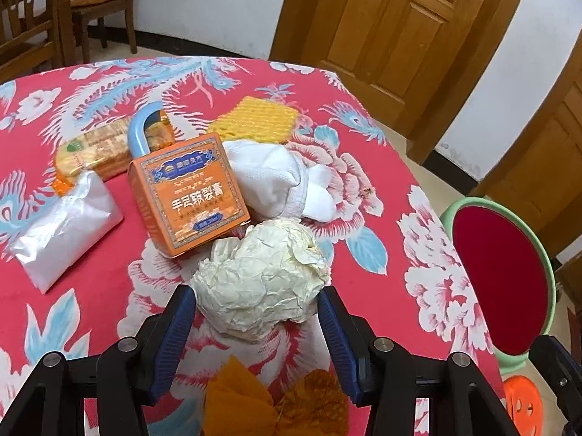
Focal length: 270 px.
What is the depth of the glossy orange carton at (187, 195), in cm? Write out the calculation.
Physical size ≈ 4.7 cm
Edges: (168, 146), (205, 241)
Size in pixels = √((205 - 168)² + (241 - 146)²) = 102 px
Distance = focal length × physical size / size in pixels = 270 × 4.7 / 102 = 12.4 cm
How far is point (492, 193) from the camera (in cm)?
126.9
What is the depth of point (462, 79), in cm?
85.4
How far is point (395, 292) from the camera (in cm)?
16.9
